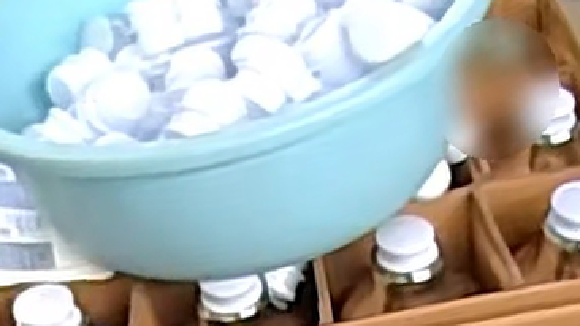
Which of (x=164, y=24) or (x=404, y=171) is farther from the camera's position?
(x=164, y=24)

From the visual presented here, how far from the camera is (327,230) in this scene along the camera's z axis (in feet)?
2.581

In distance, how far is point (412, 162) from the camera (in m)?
0.800

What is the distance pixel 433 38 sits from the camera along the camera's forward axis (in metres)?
0.721

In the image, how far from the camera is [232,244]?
784 millimetres

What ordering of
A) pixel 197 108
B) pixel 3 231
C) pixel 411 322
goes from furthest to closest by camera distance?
pixel 3 231 → pixel 411 322 → pixel 197 108

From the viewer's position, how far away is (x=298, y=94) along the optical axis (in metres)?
0.729

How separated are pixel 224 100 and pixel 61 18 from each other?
10.60 inches

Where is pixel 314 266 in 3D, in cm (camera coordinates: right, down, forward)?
(1.7, 7.1, 84.6)

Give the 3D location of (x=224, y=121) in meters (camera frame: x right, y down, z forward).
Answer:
(-0.037, -0.024, 0.709)

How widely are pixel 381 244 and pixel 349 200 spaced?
0.051 metres

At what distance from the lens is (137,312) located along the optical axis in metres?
0.827

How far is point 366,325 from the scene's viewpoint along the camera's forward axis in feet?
2.548

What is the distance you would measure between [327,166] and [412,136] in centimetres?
6.8

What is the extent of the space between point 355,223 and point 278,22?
158 mm

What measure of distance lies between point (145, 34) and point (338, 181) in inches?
8.12

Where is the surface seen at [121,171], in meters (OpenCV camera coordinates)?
(-0.098, 0.005, 0.731)

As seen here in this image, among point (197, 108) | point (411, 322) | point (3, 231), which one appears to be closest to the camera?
point (197, 108)

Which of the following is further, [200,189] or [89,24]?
[89,24]

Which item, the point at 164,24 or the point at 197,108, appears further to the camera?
the point at 164,24

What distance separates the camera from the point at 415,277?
0.813 m

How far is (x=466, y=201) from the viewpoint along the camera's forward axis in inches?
34.25

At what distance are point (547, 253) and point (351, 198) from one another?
0.151m
